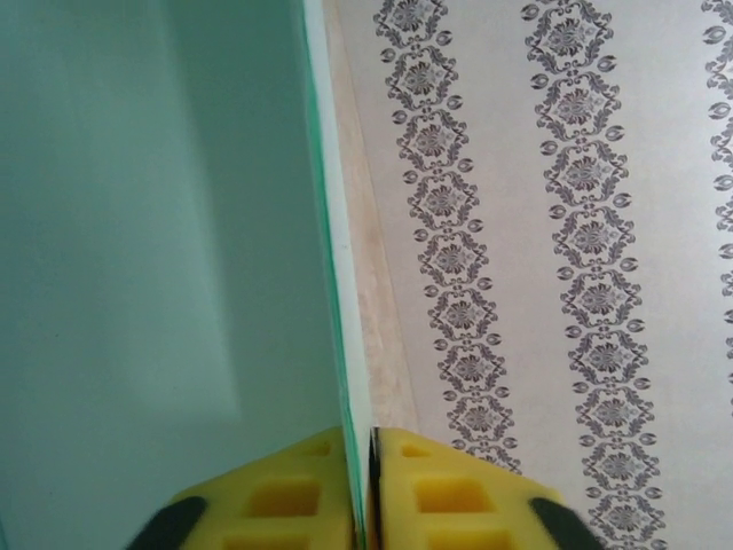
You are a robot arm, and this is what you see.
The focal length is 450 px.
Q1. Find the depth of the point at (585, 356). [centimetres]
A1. ~44.4cm

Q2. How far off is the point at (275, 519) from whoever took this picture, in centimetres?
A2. ~6.1cm

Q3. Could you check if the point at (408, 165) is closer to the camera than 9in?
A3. No

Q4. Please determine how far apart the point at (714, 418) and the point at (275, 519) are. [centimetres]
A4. ~50.6cm

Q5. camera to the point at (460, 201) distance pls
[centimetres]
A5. ~44.7cm

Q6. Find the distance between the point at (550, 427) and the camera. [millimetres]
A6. ~469mm

